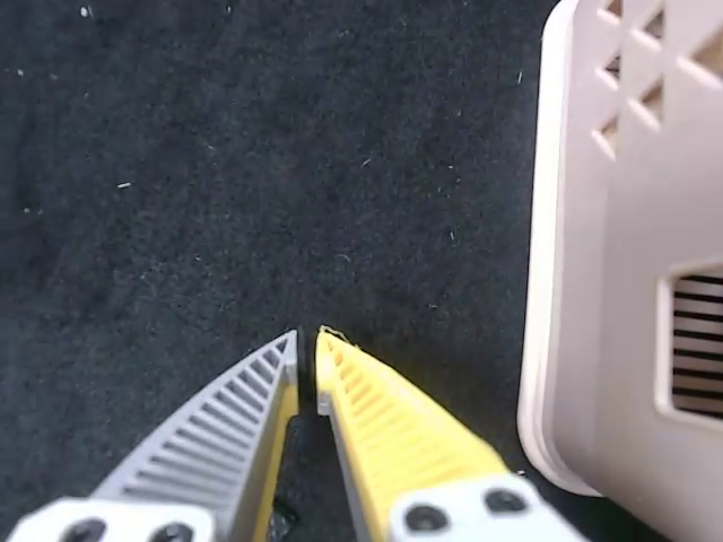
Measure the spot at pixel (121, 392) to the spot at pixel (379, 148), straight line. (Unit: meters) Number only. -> 0.101
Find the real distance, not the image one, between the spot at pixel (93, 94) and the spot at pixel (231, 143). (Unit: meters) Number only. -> 0.044
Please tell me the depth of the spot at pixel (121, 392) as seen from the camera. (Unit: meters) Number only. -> 0.146
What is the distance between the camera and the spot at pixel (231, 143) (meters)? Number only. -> 0.150
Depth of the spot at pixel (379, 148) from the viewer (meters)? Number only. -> 0.146
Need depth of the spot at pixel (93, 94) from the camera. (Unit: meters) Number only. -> 0.152
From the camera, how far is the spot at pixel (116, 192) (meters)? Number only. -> 0.150
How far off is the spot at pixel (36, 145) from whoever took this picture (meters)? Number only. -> 0.150
